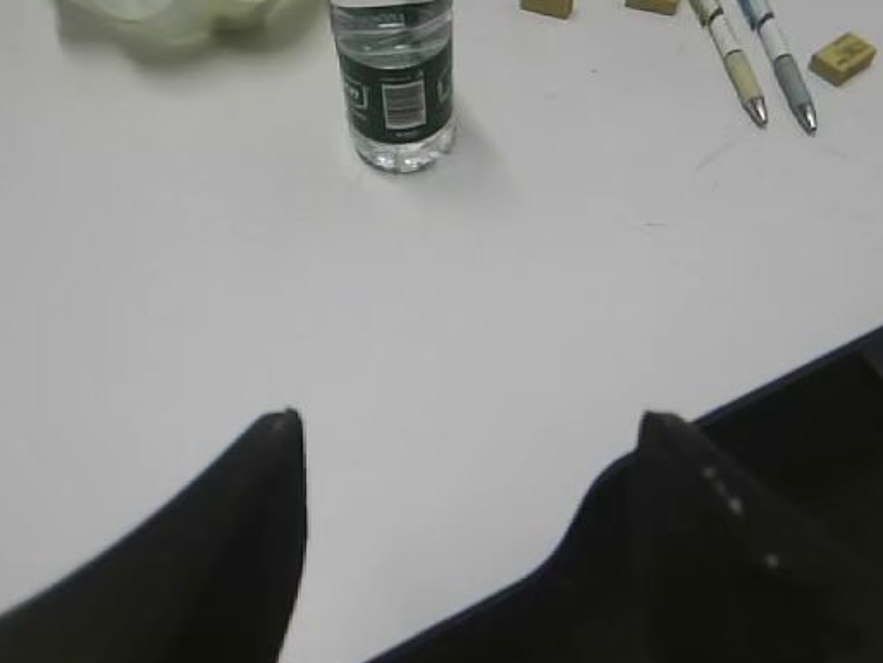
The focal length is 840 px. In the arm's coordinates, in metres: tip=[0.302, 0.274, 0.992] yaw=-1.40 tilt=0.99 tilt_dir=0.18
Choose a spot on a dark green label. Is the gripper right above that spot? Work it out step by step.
Dark green label: pixel (393, 95)
Spot straight below the gripper: below the picture
Gap right in the picture ≈ -0.034 m
Gap up in the picture ≈ 0.256 m
Picture right, in the arm's axes = (cos(yaw), sin(yaw)) = (cos(-1.40), sin(-1.40)) = (0.170, -0.985)
Picture up, in the arm's axes = (-sin(yaw), cos(yaw)) = (0.985, 0.170)
Move = gap right · picture right + gap up · picture up = -0.034 · (0.170, -0.985) + 0.256 · (0.985, 0.170) = (0.246, 0.077) m
Goal = tip + move = (0.302, 0.274) + (0.246, 0.077) = (0.548, 0.351) m
Length of the move = √(0.246² + 0.077²) = 0.258 m
Lined up (within 0.02 m)? 0.258 ≥ 0.02, so no
